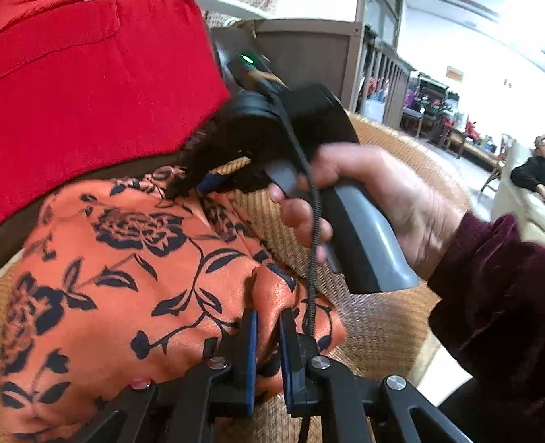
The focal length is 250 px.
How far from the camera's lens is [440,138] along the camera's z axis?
3.359 meters

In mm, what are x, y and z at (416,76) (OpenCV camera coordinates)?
(2356, -2462, 3060)

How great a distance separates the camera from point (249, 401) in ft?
0.196

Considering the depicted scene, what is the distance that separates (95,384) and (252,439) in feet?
0.333

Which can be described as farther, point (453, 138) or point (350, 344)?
point (453, 138)

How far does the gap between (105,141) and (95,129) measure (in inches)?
1.32

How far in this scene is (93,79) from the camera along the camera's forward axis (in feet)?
1.112

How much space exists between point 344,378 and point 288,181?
0.446ft

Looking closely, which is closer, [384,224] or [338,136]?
[384,224]

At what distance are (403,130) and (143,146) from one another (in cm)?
406.4

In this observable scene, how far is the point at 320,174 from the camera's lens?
15.9 cm

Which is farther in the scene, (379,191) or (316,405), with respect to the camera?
(379,191)

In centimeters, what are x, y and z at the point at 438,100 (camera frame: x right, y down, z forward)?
(271.0, -208.9, 305.9)

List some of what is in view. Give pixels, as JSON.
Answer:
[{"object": "dark maroon velvet sleeve", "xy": [515, 321]}]

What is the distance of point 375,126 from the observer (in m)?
0.626

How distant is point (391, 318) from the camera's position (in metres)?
0.207

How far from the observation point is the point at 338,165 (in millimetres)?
152

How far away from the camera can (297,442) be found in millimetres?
112
